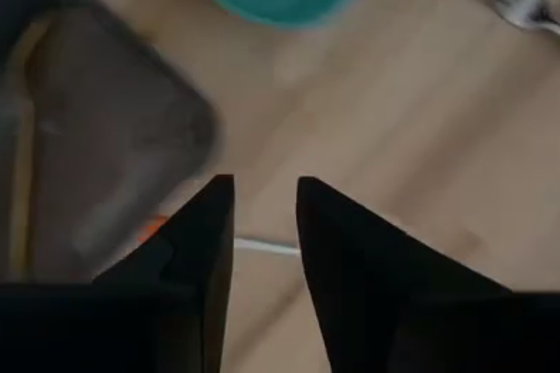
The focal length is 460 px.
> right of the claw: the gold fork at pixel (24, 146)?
no
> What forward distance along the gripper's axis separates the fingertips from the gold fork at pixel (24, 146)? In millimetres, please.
161 mm
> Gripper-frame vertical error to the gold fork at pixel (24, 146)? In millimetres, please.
down by 54 mm
